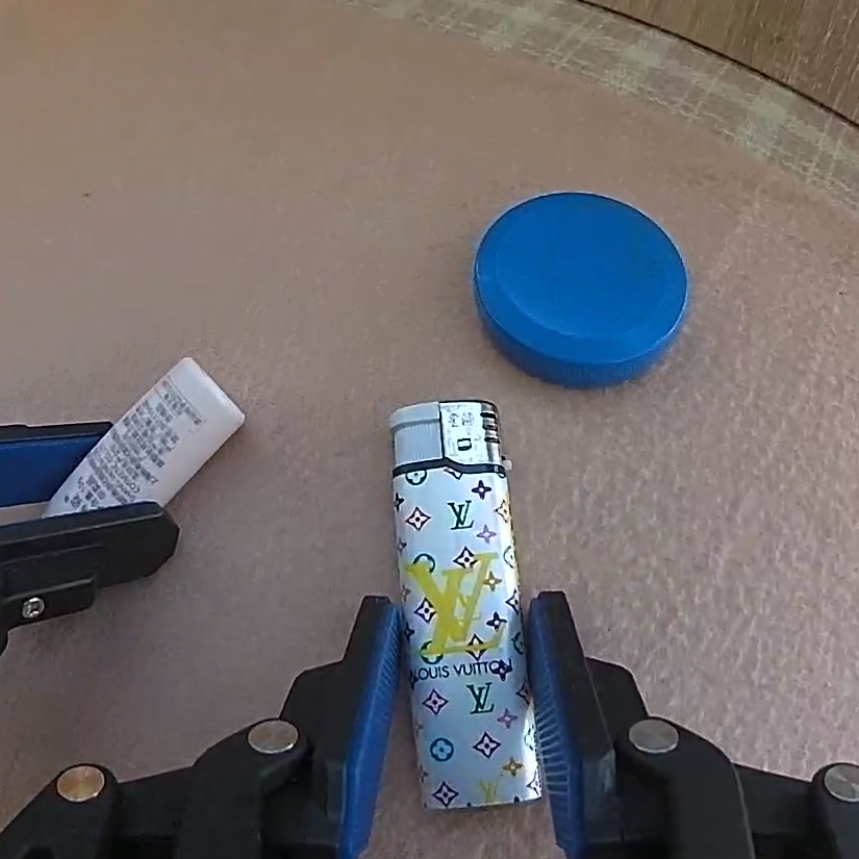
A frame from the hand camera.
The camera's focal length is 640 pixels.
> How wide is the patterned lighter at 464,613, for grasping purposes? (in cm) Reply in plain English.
Edge to edge, the patterned lighter at 464,613 spans 2.2 cm.
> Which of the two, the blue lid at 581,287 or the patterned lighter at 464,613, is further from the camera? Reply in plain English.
Checking the blue lid at 581,287 against the patterned lighter at 464,613, the farther from the camera turns out to be the blue lid.
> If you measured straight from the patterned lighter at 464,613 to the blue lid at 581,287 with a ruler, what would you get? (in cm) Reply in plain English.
Straight-line distance, the patterned lighter at 464,613 to the blue lid at 581,287: 7.6 cm.
